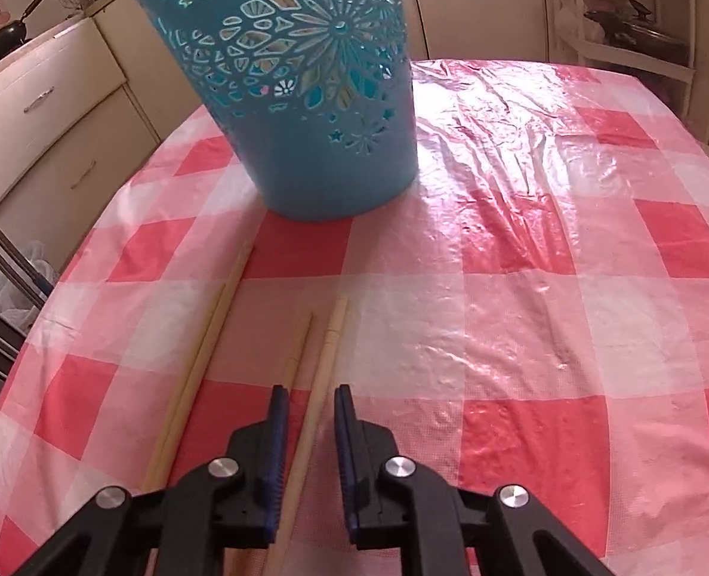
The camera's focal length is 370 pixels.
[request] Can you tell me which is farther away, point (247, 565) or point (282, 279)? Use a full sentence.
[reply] Between point (247, 565) and point (282, 279), the greater distance from the camera belongs to point (282, 279).
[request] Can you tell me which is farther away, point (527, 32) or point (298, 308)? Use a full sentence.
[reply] Between point (527, 32) and point (298, 308), the greater distance from the camera belongs to point (527, 32).
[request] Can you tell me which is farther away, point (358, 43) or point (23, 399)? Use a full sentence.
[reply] Between point (358, 43) and point (23, 399), the greater distance from the camera belongs to point (23, 399).
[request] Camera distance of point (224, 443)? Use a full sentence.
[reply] Point (224, 443) is at a depth of 0.127 m.
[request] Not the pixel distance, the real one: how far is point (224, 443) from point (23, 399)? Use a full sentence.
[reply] A straight line from point (224, 443) to point (23, 399) would be 0.164 m long.
